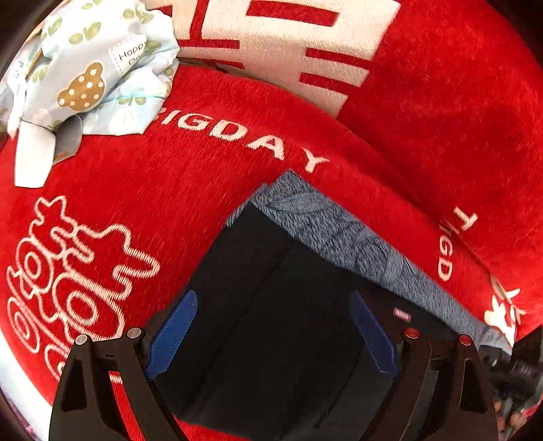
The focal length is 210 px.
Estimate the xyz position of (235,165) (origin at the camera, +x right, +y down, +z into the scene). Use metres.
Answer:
(-0.030, -0.054, 0.165)

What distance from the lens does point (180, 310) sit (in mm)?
89

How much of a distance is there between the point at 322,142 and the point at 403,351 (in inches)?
7.46

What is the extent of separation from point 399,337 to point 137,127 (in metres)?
0.255

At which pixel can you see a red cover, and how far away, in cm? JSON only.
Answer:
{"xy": [136, 176], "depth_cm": 14.5}

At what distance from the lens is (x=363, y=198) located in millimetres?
186

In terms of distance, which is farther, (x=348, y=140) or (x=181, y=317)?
(x=348, y=140)

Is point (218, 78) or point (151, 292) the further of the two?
point (218, 78)

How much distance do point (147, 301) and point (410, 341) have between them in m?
0.153

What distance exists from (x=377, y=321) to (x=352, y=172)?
6.02 inches

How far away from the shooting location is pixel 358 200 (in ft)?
0.603

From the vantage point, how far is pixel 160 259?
0.132m

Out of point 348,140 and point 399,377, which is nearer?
point 399,377

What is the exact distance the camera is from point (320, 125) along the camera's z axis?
19.1cm

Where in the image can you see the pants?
(272, 305)

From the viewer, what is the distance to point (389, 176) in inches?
7.57

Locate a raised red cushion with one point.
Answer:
[441,102]

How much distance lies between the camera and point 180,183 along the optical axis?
0.151m

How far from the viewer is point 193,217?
146 mm

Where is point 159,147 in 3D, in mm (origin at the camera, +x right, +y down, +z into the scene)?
(-101, -75, 157)
